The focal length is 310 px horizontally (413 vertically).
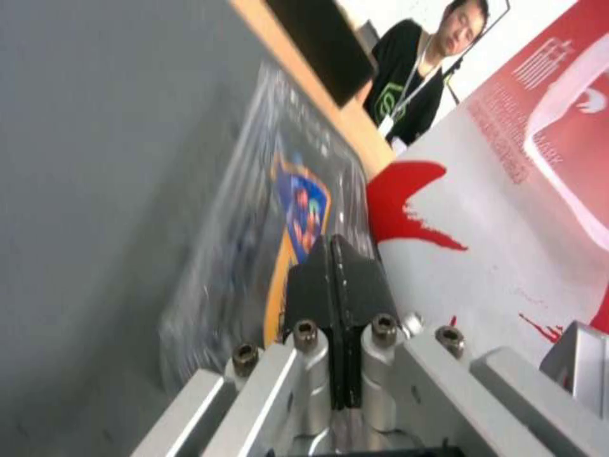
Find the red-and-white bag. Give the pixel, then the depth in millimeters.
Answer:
(495, 210), 267 millimeters

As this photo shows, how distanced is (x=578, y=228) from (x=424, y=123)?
1.864 meters

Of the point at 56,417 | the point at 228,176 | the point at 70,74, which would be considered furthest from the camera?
the point at 228,176

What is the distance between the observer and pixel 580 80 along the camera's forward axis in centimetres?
21.5

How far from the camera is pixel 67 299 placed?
0.324 ft

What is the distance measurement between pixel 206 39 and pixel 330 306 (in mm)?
215

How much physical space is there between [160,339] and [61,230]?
0.044 metres

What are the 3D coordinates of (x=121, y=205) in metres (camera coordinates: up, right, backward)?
(0.008, -0.076, -0.128)

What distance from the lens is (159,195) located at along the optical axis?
5.74 inches

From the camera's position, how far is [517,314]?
23.4cm

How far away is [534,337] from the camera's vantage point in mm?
223

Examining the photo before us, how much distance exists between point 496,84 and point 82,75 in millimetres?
346

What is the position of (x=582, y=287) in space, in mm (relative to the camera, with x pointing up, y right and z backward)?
(-28, 192, -211)

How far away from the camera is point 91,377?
3.75 inches

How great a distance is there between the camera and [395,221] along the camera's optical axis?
13.32 inches

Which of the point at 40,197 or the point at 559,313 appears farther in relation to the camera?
the point at 559,313

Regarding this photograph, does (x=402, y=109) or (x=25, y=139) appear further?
(x=402, y=109)

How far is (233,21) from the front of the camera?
1.030ft

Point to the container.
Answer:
(247,210)
